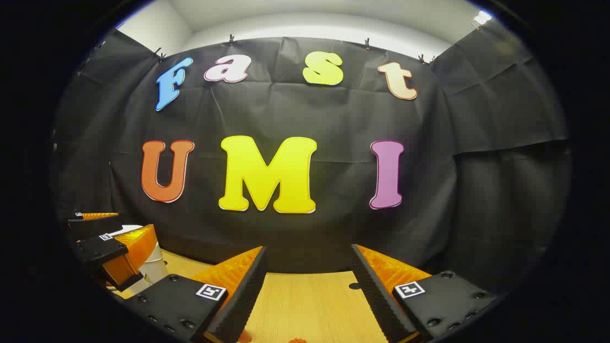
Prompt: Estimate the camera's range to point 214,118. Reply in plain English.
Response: Point 214,118 is at a depth of 25.2 in.

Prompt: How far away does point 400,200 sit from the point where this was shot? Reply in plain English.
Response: Point 400,200 appears at a camera distance of 25.6 in.

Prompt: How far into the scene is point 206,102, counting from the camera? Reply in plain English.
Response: The camera is separated from point 206,102 by 25.2 in.

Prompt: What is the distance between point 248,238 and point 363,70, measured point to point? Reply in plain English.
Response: The vector from point 248,238 to point 363,70 has a length of 41.3 in.

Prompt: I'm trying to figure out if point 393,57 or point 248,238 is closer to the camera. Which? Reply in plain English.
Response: Point 393,57 and point 248,238 differ in depth, and the closer of them is point 248,238.

